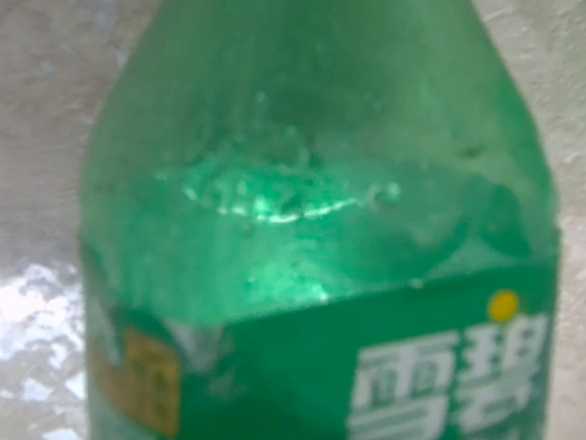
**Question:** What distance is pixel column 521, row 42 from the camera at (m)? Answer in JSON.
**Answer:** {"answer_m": 0.101}

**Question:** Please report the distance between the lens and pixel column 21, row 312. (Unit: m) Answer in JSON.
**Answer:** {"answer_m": 0.110}

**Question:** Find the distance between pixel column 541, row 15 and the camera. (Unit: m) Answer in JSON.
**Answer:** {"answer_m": 0.099}

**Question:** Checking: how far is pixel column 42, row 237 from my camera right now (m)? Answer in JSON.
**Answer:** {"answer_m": 0.105}

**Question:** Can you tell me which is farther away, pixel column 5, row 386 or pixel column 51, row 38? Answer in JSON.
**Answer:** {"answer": "pixel column 5, row 386"}

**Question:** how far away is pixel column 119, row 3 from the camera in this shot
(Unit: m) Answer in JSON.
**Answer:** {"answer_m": 0.090}

